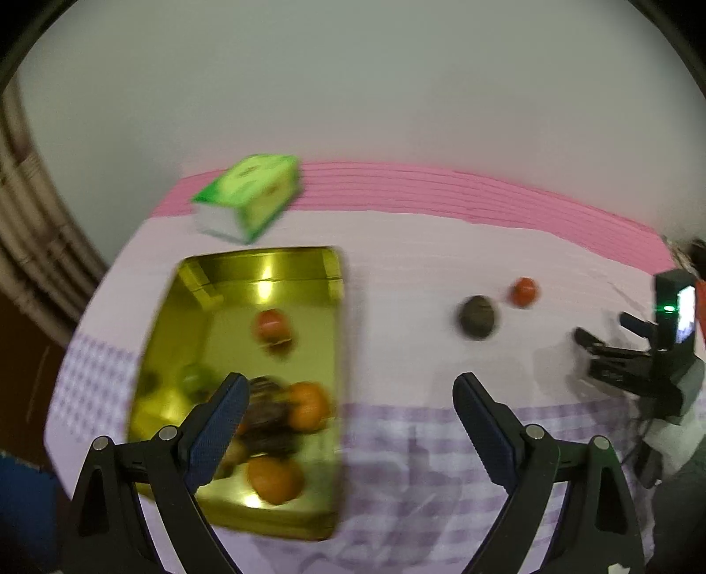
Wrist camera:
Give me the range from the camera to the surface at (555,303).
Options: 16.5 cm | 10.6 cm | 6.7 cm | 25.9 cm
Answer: 25.9 cm
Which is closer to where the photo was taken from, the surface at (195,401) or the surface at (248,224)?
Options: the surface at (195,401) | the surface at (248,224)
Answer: the surface at (195,401)
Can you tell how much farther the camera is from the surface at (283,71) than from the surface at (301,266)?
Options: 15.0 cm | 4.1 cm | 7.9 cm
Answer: 4.1 cm
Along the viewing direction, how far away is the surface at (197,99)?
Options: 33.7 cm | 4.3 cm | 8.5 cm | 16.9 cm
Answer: 33.7 cm
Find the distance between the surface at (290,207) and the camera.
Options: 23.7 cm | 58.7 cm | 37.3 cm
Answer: 37.3 cm
